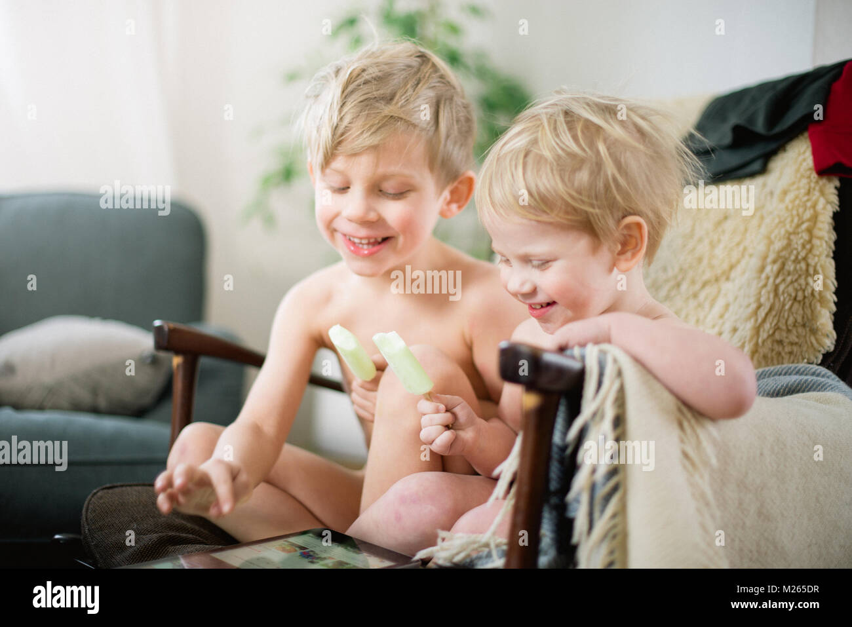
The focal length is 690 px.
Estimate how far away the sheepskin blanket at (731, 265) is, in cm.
95.2
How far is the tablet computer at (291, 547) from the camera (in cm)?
69.9
